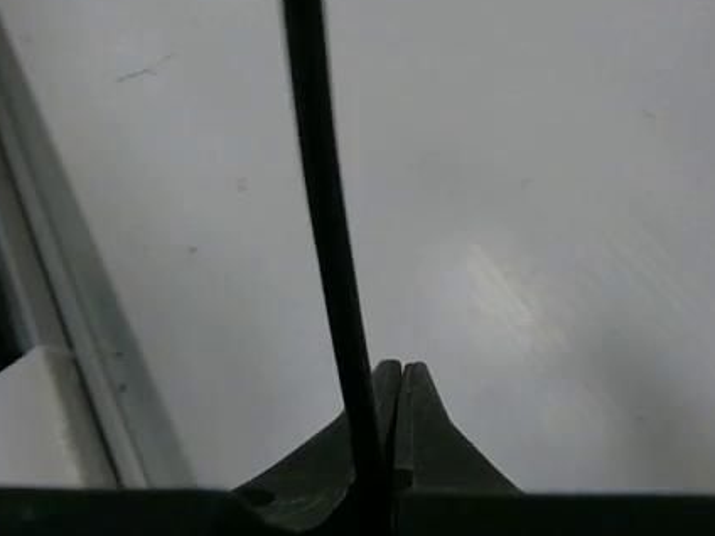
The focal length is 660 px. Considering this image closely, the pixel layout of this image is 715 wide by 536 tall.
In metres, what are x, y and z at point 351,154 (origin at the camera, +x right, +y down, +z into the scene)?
(-0.002, -0.053, 0.312)

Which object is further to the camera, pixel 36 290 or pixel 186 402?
pixel 36 290

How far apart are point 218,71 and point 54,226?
0.406 ft

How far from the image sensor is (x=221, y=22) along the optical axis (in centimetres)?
39.2

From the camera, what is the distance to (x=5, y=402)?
334 millimetres

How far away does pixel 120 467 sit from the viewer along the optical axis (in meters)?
0.298

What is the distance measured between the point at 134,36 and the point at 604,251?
0.321 metres

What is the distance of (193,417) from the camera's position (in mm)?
290

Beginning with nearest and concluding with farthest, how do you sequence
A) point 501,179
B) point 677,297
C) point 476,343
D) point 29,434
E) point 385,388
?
point 385,388 → point 677,297 → point 476,343 → point 501,179 → point 29,434

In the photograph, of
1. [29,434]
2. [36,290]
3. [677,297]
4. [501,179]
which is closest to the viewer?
[677,297]

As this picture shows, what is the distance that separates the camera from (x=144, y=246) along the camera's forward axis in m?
0.345

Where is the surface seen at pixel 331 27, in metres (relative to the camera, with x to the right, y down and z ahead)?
(-0.013, -0.125, 0.353)

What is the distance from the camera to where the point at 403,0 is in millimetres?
339

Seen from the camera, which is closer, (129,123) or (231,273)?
(231,273)

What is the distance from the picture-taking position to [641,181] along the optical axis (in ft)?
0.807

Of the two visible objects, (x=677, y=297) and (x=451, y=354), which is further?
(x=451, y=354)

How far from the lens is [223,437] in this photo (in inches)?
11.02

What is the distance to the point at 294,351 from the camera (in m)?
0.282

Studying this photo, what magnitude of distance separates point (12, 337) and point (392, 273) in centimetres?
21.2

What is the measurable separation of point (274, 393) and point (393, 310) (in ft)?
0.199

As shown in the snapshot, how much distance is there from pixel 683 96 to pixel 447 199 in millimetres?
103

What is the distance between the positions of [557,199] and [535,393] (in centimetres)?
7.9

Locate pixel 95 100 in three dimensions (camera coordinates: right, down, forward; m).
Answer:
(-0.154, -0.099, 0.412)
